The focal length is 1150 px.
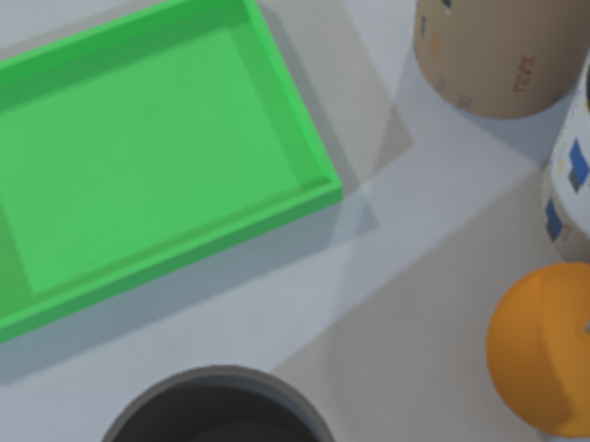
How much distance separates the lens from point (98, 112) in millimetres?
479

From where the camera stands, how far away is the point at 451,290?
0.449 meters

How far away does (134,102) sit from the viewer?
0.480 m

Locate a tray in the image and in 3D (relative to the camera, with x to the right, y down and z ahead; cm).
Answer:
(108, 161), at (-7.4, -2.4, 47.2)

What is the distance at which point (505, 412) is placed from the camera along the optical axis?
17.03 inches

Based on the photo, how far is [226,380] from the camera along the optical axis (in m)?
0.365

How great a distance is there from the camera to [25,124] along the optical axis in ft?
1.572

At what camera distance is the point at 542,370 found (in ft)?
1.263
